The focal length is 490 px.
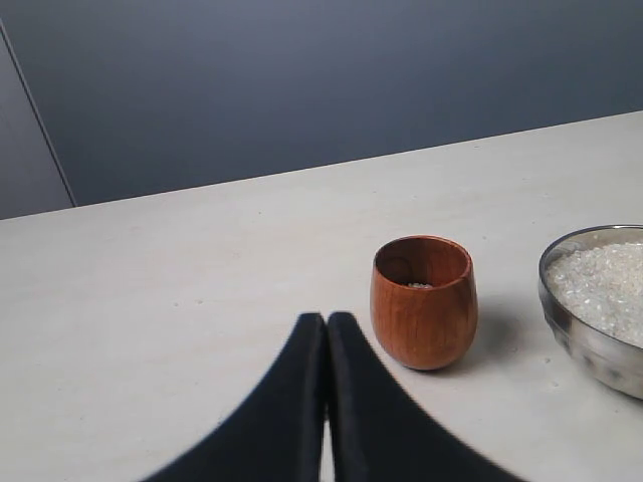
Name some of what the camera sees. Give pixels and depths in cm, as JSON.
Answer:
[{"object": "cup", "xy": [422, 302], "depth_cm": 31.7}, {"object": "bowl", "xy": [588, 340], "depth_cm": 29.3}]

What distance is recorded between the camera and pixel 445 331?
326 mm

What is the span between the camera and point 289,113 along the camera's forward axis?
0.945 metres

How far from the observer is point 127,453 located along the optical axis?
0.329 metres

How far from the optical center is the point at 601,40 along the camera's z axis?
3.222 feet

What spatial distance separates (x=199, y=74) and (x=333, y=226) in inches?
18.98

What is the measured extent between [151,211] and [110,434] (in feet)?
1.171

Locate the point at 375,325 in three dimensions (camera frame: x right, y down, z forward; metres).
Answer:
(0.039, 0.077, 0.353)

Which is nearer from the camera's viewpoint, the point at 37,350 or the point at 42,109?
the point at 37,350

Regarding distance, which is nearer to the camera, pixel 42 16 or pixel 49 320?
pixel 49 320

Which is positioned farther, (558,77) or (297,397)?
(558,77)

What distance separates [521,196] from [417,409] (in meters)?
0.547

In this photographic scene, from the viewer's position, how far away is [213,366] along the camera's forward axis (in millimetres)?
390

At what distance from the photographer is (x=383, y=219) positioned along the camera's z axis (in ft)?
1.852

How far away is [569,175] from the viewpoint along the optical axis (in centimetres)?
60.8

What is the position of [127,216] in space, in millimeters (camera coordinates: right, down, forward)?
(-252, -3, 647)

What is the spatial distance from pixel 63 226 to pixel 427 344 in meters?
0.517

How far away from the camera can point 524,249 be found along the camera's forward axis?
0.482 m
